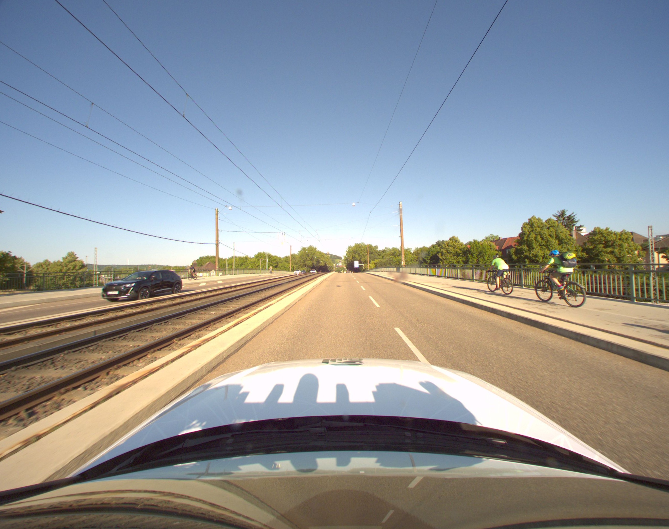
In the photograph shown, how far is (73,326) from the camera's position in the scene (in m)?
5.93

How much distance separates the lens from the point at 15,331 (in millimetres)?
5978

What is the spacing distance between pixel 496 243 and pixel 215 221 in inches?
3139

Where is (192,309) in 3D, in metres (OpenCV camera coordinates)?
(-4.74, 1.48, 8.06)

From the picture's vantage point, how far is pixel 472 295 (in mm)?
10064

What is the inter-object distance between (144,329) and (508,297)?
11360mm

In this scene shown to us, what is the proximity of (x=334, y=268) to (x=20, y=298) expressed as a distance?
165 ft

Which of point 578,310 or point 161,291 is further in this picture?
point 161,291

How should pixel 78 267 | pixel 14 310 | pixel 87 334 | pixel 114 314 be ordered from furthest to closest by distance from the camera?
pixel 78 267
pixel 14 310
pixel 114 314
pixel 87 334

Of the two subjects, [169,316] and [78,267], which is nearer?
[169,316]

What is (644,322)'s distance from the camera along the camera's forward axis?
534 centimetres

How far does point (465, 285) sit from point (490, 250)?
52.8 metres

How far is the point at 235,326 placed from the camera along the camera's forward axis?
5.60 meters

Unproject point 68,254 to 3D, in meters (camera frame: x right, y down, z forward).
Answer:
(-85.20, -2.81, 78.86)

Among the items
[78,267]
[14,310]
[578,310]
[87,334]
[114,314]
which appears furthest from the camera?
[78,267]

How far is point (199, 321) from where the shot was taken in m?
6.88

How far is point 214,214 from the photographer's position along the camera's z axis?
137 feet

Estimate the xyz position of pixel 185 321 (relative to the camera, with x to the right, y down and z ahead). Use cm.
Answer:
(-418, 157, 679)

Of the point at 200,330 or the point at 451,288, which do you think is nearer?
the point at 200,330

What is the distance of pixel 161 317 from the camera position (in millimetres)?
7300

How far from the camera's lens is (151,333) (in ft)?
18.6

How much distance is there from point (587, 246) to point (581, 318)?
69.2 metres

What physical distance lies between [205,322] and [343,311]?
387cm
